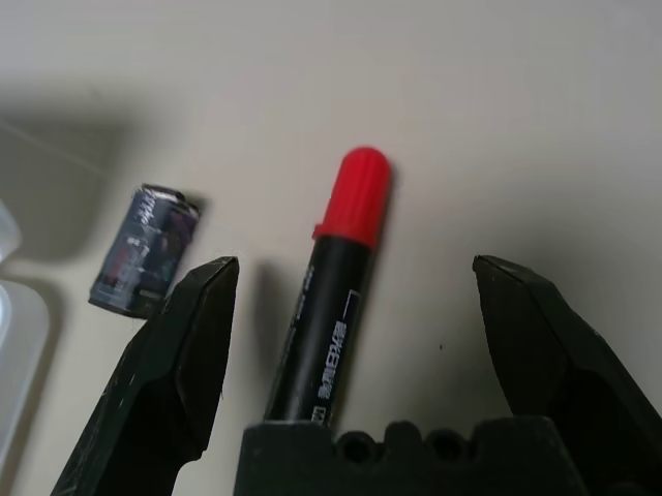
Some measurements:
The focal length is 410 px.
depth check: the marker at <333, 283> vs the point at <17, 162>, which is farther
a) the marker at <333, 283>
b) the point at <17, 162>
b) the point at <17, 162>

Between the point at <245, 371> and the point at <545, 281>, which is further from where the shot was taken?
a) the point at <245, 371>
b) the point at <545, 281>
a) the point at <245, 371>

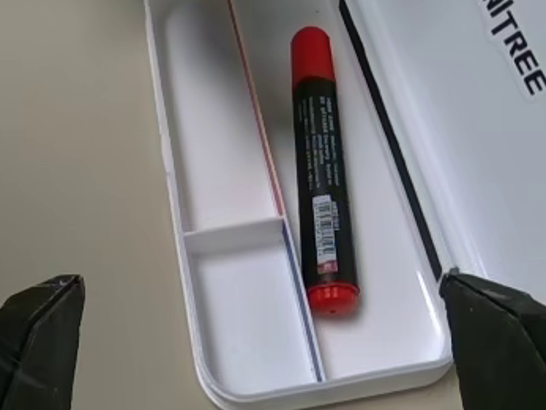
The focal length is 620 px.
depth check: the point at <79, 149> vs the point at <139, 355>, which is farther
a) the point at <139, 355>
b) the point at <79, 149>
b) the point at <79, 149>

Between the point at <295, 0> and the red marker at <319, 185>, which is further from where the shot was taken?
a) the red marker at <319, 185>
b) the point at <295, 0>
b) the point at <295, 0>

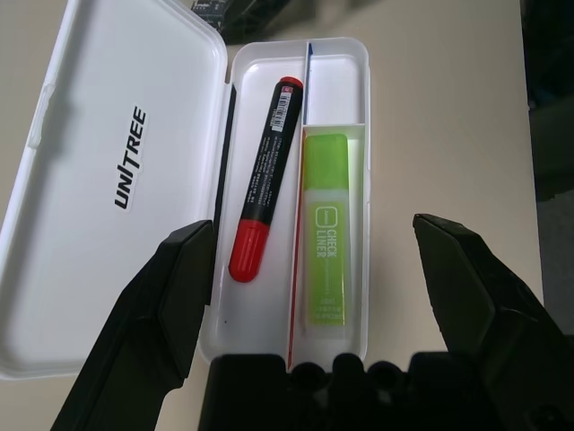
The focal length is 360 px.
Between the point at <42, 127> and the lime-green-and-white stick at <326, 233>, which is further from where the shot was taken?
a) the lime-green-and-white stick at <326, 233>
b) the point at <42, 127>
a) the lime-green-and-white stick at <326, 233>

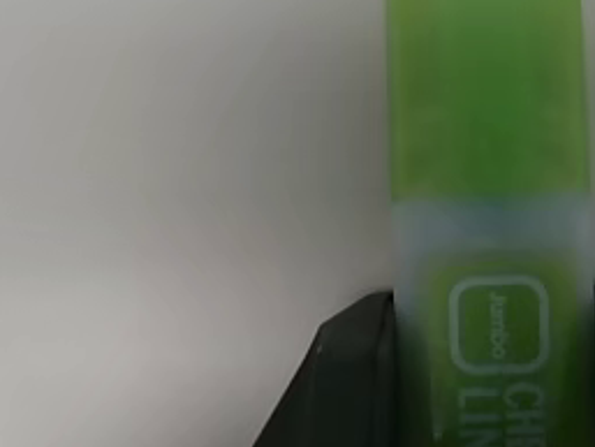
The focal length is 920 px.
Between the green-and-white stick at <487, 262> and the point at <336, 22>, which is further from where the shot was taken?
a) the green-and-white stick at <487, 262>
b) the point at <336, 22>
b) the point at <336, 22>

